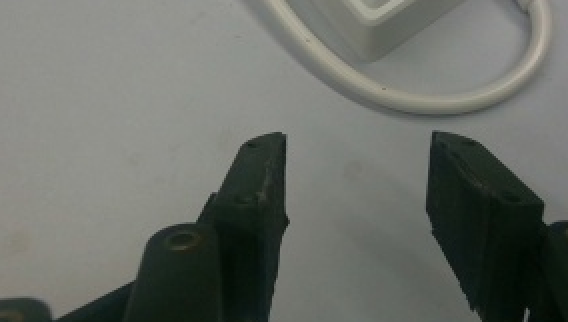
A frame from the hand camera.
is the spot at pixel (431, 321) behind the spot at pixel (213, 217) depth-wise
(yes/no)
Yes.
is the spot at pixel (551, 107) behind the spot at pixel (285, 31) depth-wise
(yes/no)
No.
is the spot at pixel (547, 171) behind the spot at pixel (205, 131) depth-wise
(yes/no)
No.
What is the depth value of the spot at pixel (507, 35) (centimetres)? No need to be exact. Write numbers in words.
Fifteen centimetres.
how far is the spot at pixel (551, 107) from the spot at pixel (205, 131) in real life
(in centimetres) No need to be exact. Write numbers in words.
Thirteen centimetres.
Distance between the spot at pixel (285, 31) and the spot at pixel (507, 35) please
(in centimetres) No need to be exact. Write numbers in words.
Eight centimetres.
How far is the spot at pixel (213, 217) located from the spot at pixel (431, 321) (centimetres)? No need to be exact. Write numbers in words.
Nine centimetres.
